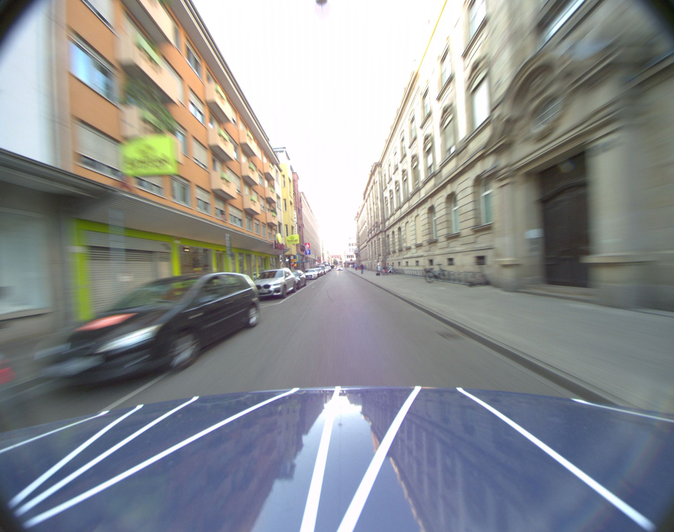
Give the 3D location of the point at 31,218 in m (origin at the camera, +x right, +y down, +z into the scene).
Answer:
(-7.96, -1.30, 6.14)

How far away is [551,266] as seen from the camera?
8.17m

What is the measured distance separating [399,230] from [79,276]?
2789cm

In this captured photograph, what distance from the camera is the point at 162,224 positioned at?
9.34 meters

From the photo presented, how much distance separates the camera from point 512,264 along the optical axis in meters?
8.68

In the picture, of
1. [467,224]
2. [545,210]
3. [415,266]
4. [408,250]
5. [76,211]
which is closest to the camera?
[76,211]

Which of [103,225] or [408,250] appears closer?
[103,225]

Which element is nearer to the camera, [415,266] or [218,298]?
[218,298]

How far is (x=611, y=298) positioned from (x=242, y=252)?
1994 cm

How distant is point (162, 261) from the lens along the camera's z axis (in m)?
10.8

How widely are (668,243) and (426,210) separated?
15.7m

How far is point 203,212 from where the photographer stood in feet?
46.6

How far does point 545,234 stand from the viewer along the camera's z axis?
8349 millimetres

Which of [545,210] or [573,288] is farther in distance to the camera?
[545,210]

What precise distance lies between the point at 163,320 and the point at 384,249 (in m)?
35.5

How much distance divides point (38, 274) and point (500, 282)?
15.4 meters

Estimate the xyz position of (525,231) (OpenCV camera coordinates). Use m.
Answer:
(6.70, -1.35, 8.45)

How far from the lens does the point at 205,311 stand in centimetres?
447

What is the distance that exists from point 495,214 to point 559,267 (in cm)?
343

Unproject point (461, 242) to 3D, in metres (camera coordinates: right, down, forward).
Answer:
(7.59, -1.59, 14.54)

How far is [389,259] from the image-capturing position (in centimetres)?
3529

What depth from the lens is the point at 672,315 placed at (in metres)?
4.91

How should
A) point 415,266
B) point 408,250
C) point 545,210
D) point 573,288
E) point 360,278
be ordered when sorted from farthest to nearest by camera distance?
point 360,278
point 408,250
point 415,266
point 545,210
point 573,288
